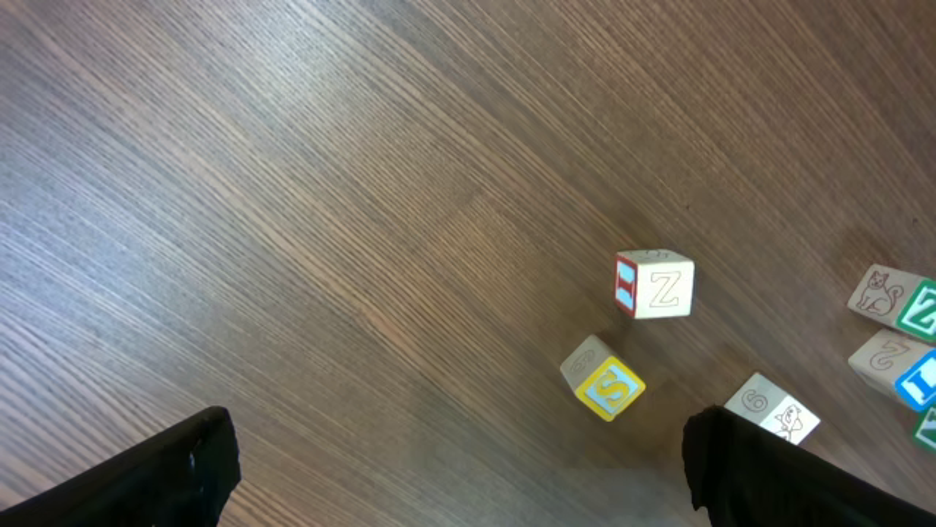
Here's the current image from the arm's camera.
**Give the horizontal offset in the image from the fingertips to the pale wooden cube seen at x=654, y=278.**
right by 10 cm

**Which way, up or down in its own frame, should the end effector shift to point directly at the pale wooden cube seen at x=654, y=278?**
down

